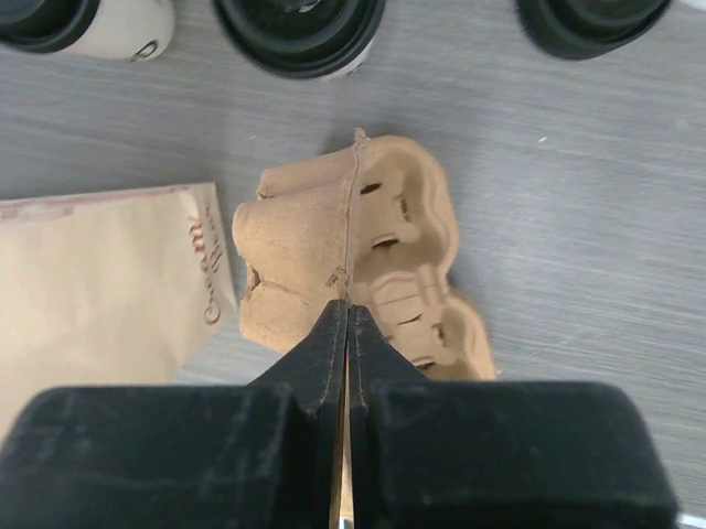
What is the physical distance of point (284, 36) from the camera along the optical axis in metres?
0.21

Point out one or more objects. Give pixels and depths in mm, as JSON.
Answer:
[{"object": "brown pulp cup carrier", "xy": [402, 237], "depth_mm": 332}]

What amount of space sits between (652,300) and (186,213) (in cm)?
36.6

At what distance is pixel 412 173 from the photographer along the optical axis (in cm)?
31.3

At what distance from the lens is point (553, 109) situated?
31.2 cm

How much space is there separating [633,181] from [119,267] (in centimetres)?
36.5

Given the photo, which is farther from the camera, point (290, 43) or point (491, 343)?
point (491, 343)

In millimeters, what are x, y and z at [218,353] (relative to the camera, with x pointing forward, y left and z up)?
(391, 123, -81)

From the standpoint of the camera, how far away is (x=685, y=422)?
1.194 ft

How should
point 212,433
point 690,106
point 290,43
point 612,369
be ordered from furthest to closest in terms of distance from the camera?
point 612,369
point 690,106
point 290,43
point 212,433

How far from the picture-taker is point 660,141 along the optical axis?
31.0 cm

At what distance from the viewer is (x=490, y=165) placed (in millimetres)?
327

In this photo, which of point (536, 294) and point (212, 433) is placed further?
point (536, 294)

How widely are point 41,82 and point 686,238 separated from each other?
52.1cm

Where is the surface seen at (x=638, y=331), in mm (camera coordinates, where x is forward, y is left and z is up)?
(348, -230, -55)

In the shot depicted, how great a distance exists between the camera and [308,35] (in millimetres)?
206

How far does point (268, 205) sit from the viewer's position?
17.3 cm

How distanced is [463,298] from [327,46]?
0.20 metres
